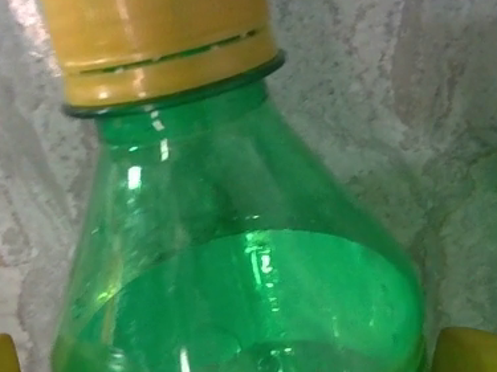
Question: If the yellow cap at 157,17 were picked up and set down at the green bottle at 239,338, which way would it have moved across the image: left or right?
1) left
2) right
Answer: 2

Question: Which way, up or down in the image, would the yellow cap at 157,17 have to slide to end up at the green bottle at 239,338?
1) up
2) down
Answer: 2

